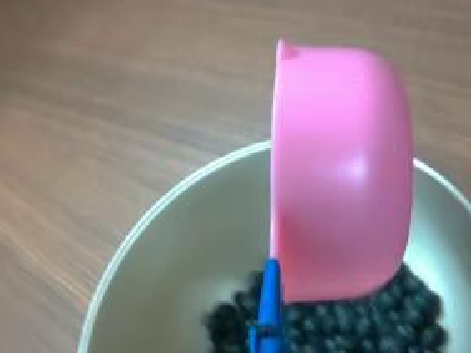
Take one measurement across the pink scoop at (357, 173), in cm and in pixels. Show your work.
Physical span ≈ 3.5 cm
Opposite edges: (271, 172), (411, 174)
Span in pixels = sqrt((411 - 271)^2 + (174 - 172)^2) = 140 px
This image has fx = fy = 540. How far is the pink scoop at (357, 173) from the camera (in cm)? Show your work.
Distance = focal length * physical span / span in pixels = 540 * 3.5 / 140 = 13.5 cm
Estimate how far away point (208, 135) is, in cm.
40.3
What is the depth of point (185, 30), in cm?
47.2
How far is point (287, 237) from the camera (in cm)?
13.5
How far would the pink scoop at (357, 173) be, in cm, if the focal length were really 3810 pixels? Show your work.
Distance = focal length * physical span / span in pixels = 3810 * 3.5 / 140 = 95.2 cm
